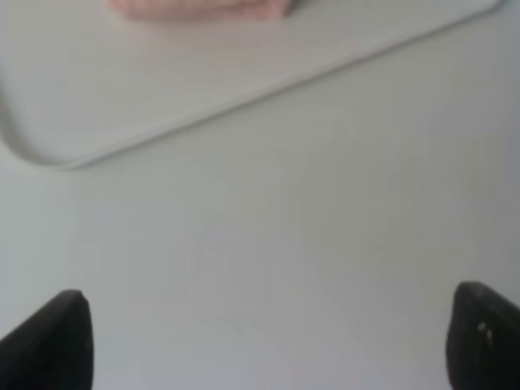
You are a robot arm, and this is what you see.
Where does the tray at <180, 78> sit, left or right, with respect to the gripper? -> Left
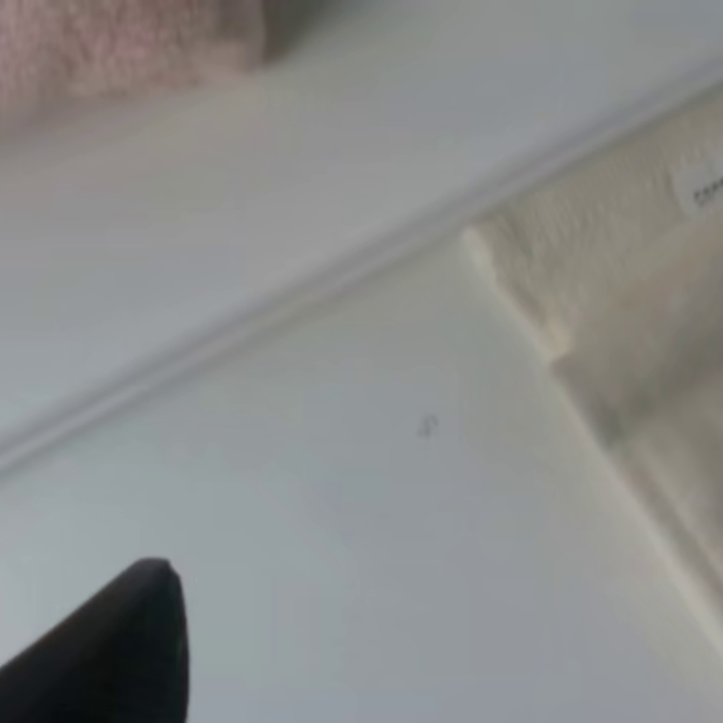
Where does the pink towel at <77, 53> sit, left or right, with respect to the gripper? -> Left
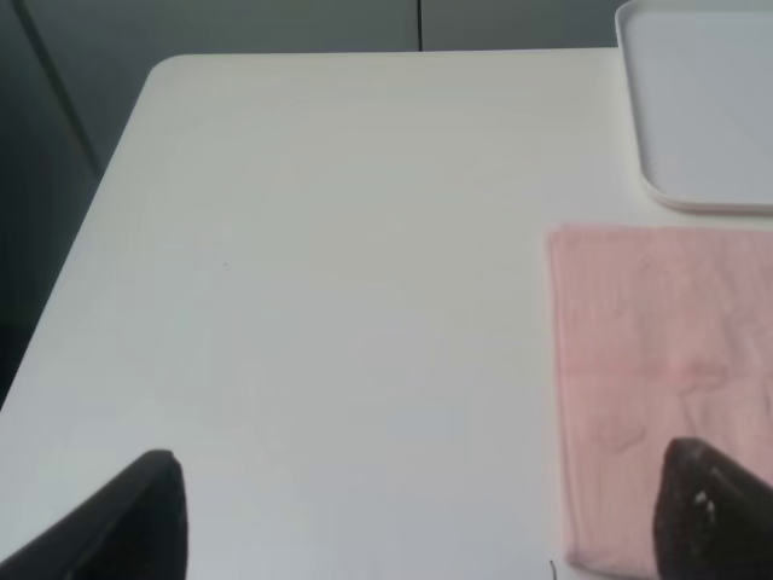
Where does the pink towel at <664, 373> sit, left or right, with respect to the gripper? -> Right
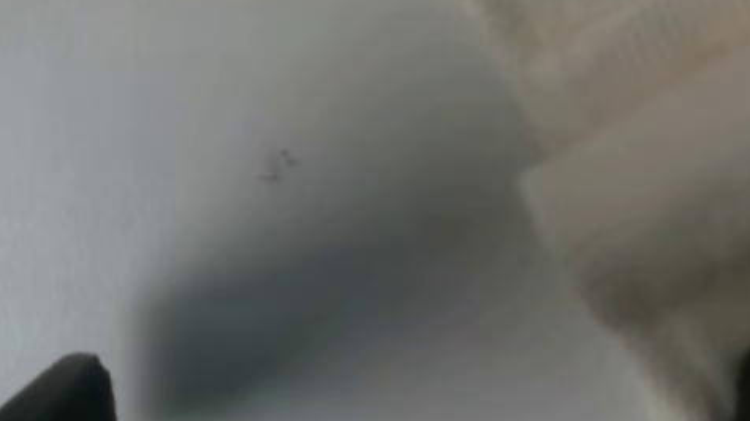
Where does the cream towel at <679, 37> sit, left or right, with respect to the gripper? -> Right
